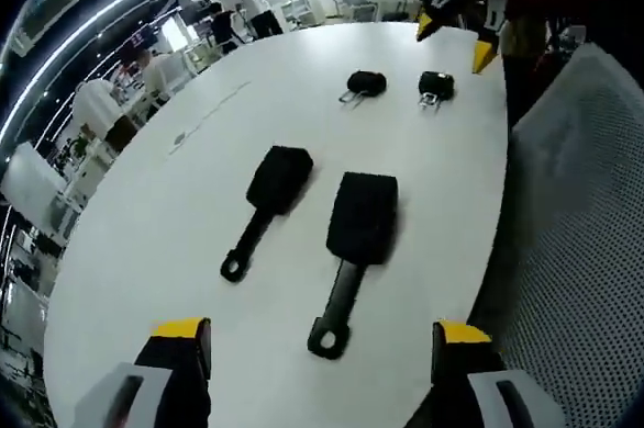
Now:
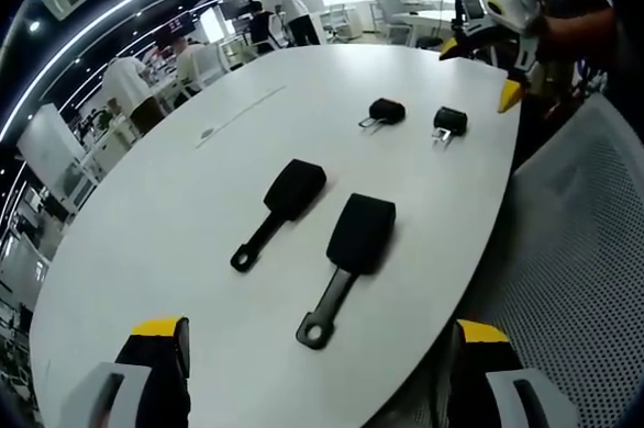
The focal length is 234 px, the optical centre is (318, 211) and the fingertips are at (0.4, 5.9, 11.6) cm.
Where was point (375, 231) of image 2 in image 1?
[378, 211]
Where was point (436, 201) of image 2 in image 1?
[436, 171]
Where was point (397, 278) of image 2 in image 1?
[410, 264]
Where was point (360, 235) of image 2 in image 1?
[360, 222]
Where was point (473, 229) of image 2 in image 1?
[483, 198]
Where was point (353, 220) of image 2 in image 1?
[350, 202]
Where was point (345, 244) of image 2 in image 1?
[346, 231]
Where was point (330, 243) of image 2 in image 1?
[329, 232]
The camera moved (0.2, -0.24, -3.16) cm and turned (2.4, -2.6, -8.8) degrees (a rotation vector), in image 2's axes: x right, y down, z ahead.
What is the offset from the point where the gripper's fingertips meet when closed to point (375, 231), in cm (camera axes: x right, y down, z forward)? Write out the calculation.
Same point in image 1: (378, 211)
Lens distortion: small
Corrected for the turn = (378, 211) rotated by (-2.4, 2.6, 8.8) degrees = (388, 231)
Shift in x = 388 − 375 = 13 px
Pixels from centre = 388 − 318 = 70 px
Depth = (focal length × move right − pixels from centre × move ahead) ÷ shift = (234 × 0.2 − 70 × (-3.16)) ÷ 13 = (46.8 − (-221.2)) ÷ 13 = 268 ÷ 13 = 20.6 cm
Right of the camera = (x − centre x) × depth ÷ focal length = (375 − 318) × 20.6 ÷ 234 = 5.0 cm
Down from the camera = (y − centre y) × depth ÷ focal length = (231 − 211) × 20.6 ÷ 234 = 1.8 cm
Offset = (right, down, depth) − fingertips = (5.0, 1.8, 20.6) − (0.4, 5.9, 11.6) = (4.6, -4.1, 9.0) cm
Between the fingers? no
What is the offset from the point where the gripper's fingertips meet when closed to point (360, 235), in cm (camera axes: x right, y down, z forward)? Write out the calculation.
Same point in image 1: (360, 222)
Lens distortion: small
Corrected for the turn = (360, 222) rotated by (-2.4, 2.6, 8.8) degrees = (368, 239)
Shift in x = 368 − 360 = 8 px, too small to triangulate
Depth by eye ≈ 21.1 cm
Right of the camera = (x − centre x) × depth ÷ focal length = (360 − 318) × 21.1 ÷ 234 = 3.8 cm
Down from the camera = (y − centre y) × depth ÷ focal length = (235 − 211) × 21.1 ÷ 234 = 2.2 cm
Offset = (right, down, depth) − fingertips = (3.8, 2.2, 21.1) − (0.4, 5.9, 11.6) = (3.4, -3.7, 9.5) cm
Between the fingers? no
